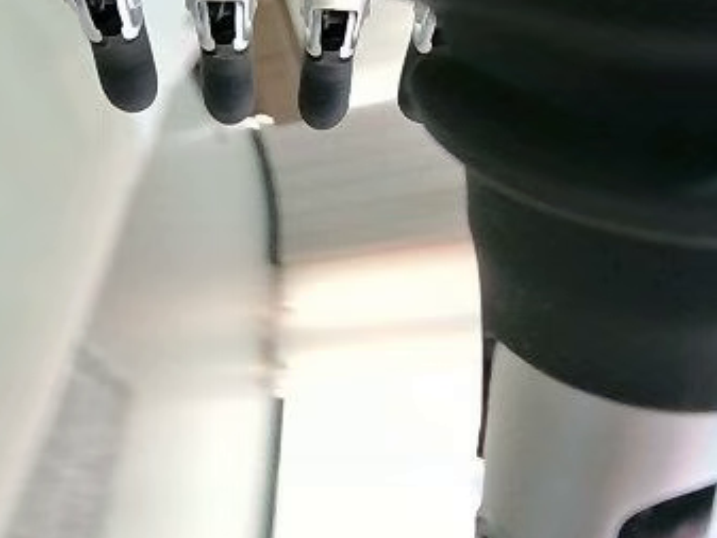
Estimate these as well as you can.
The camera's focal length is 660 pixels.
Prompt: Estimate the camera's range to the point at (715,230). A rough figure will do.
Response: 5 centimeters.

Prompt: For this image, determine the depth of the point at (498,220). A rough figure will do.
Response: 6 centimeters.

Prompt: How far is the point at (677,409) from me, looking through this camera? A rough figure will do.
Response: 7 centimeters.

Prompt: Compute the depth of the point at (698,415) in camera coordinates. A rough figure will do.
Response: 7 centimeters.

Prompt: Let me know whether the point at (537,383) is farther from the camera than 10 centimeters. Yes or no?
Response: No.

